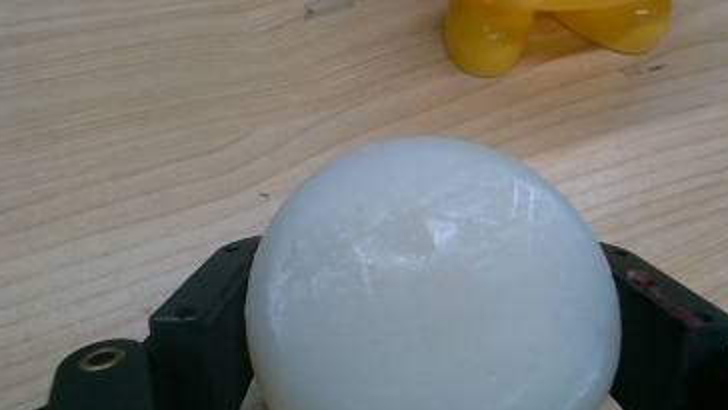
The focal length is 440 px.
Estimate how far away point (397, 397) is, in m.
0.064
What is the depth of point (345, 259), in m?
0.071
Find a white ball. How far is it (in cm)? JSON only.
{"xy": [433, 317], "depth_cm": 6.8}
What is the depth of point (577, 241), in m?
0.075
